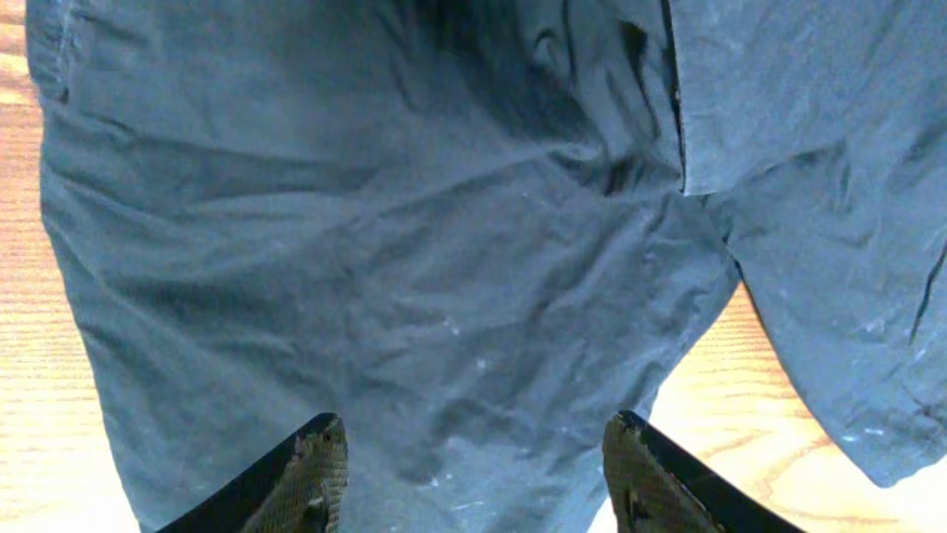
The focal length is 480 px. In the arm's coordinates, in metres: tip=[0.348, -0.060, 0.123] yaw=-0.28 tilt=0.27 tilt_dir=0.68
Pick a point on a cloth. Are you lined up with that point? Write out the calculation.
Cloth: pixel (382, 236)
Where the gripper would land: (430, 272)
Error right in the image ~ -0.022 m
Error up in the image ~ 0.018 m
Image right, in the arm's axes = (cos(yaw), sin(yaw)) = (cos(-0.28), sin(-0.28)) = (0.961, -0.276)
Image up, in the arm's axes = (-sin(yaw), cos(yaw)) = (0.276, 0.961)
Move = error right * image right + error up * image up = -0.022 * (0.961, -0.276) + 0.018 * (0.276, 0.961) = (-0.016, 0.023) m
Goal = tip + move = (0.348, -0.060) + (-0.016, 0.023) = (0.332, -0.037) m
Length of the move = sqrt((-0.016)**2 + 0.023**2) = 0.028 m
Lined up (within 0.02 m)? 0.028 >= 0.02, so no
